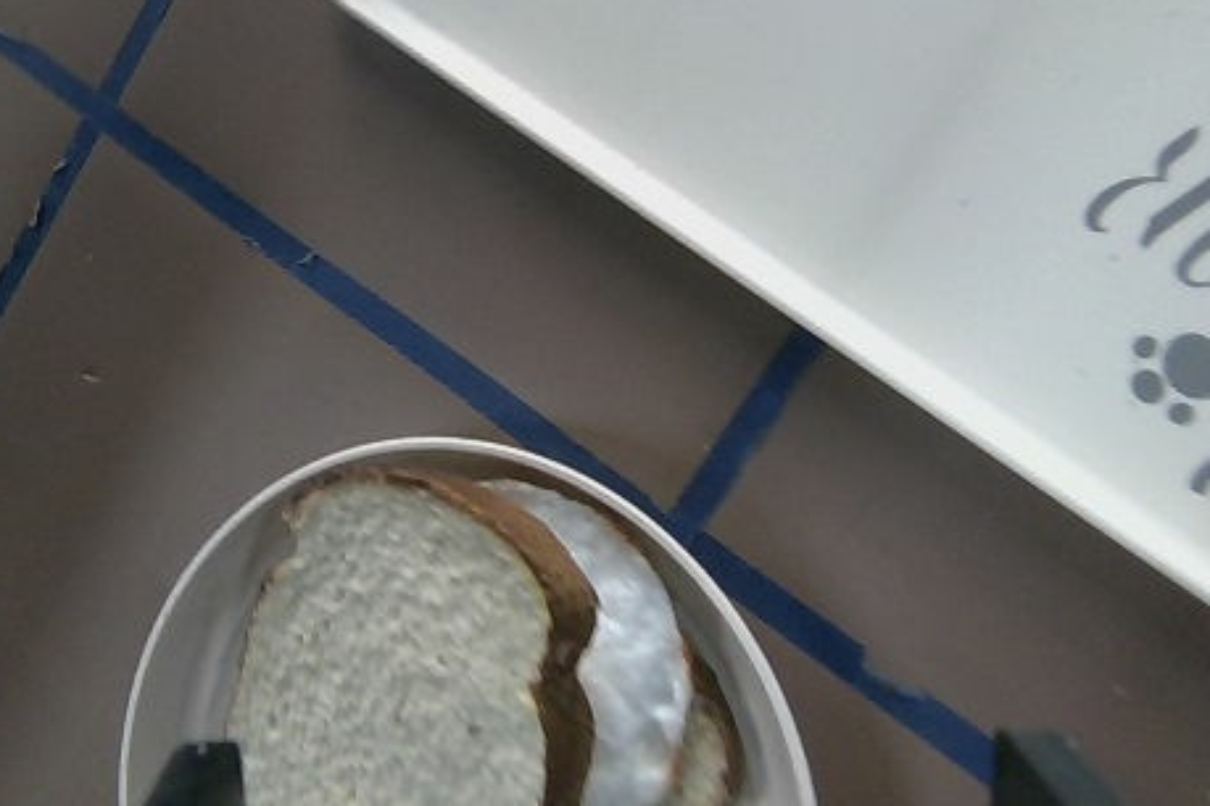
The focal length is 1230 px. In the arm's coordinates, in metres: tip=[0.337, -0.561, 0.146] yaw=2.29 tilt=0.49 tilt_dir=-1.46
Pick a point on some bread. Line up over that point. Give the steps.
Bread: pixel (412, 709)
Going straight down, the gripper lands at: (828, 647)
Offset right in the image ≈ -0.093 m
Offset up in the image ≈ -0.013 m
Image right, in the arm's axes = (cos(yaw), sin(yaw)) = (cos(2.29), sin(2.29)) = (-0.659, 0.752)
Image up, in the arm's axes = (-sin(yaw), cos(yaw)) = (-0.752, -0.659)
Move = offset right × image right + offset up × image up = -0.093 × (-0.659, 0.752) + (-0.013) × (-0.752, -0.659) = (0.071, -0.061) m
Target = tip + move = (0.337, -0.561) + (0.071, -0.061) = (0.408, -0.622) m
Distance to move = √(0.071² + (-0.061)²) = 0.094 m
Lined up already (within 0.02 m)? 0.094 ≥ 0.02, so no
